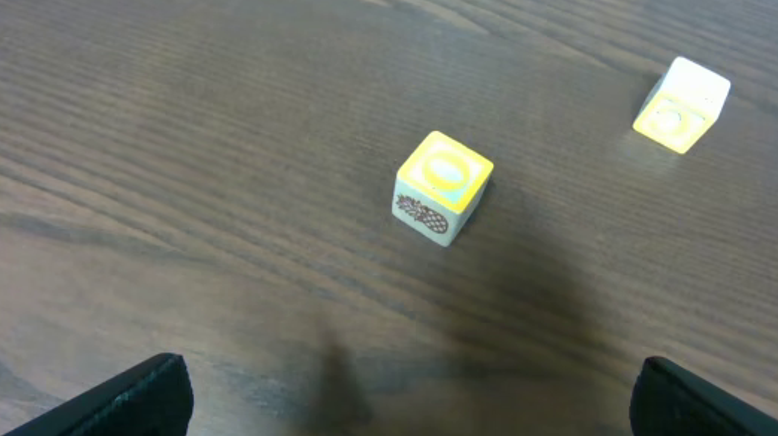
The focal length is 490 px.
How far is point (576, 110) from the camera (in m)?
0.259
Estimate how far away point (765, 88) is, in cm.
28.5
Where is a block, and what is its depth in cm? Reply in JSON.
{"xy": [444, 171], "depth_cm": 19.2}
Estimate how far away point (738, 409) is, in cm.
7.0
